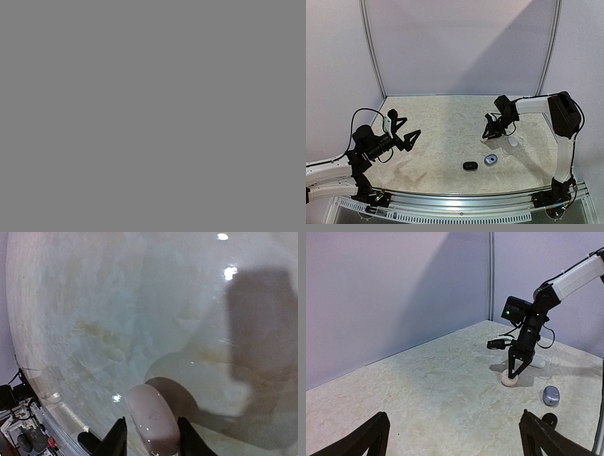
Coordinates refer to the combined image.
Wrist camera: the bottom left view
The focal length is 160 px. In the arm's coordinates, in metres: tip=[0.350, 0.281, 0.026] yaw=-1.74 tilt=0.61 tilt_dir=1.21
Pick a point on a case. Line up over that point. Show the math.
Case: at (154, 418)
Spot straight below the gripper: (164, 411)
Offset right in the image: about 0.008 m, after correcting for the viewing angle (in raw pixels, the point is left of the landing spot)
Offset up in the image: about 0.019 m, after correcting for the viewing angle (in raw pixels, the point is below the landing spot)
Image right, in the arm's axes = (cos(yaw), sin(yaw)) = (cos(-1.74), sin(-1.74)) = (-0.168, -0.986)
Image up, in the arm's axes = (-sin(yaw), cos(yaw)) = (0.986, -0.168)
Move = offset right * image right + offset up * image up = 0.008 * (-0.168, -0.986) + 0.019 * (0.986, -0.168) = (0.017, -0.011) m
Goal = tip + move = (0.350, 0.281) + (0.017, -0.011) = (0.367, 0.270) m
Distance to move = sqrt(0.017^2 + (-0.011)^2) = 0.02025 m
Lined up before the move (within 0.02 m)? 0.02025 >= 0.02, so no
